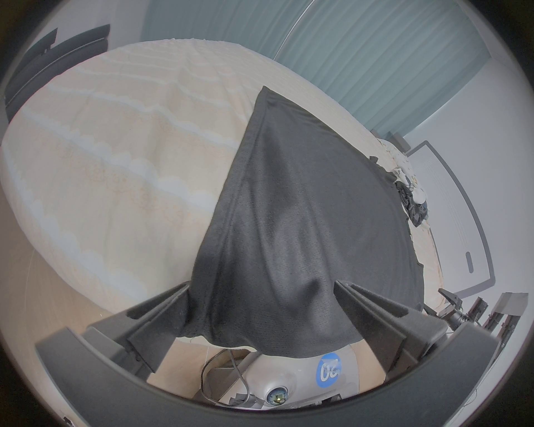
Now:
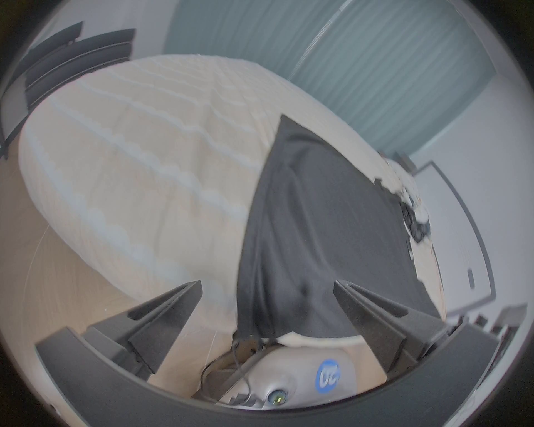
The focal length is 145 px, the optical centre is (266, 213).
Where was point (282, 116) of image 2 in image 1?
[263, 88]
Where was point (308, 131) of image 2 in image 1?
[293, 106]
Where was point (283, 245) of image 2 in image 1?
[263, 238]
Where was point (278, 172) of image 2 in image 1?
[256, 148]
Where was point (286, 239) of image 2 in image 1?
[266, 230]
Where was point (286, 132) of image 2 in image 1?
[267, 105]
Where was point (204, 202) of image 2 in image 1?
[158, 193]
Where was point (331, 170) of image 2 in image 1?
[321, 146]
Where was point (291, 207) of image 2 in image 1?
[272, 189]
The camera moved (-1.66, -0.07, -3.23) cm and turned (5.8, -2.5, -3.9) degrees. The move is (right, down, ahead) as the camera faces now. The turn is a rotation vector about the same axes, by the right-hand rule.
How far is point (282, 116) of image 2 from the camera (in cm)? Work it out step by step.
Match in image 1: (263, 88)
Lens distortion: too large to triangulate
Depth ≈ 32.9 cm
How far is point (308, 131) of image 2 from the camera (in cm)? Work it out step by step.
Match in image 1: (293, 106)
Lens distortion: too large to triangulate
Depth ≈ 34.9 cm
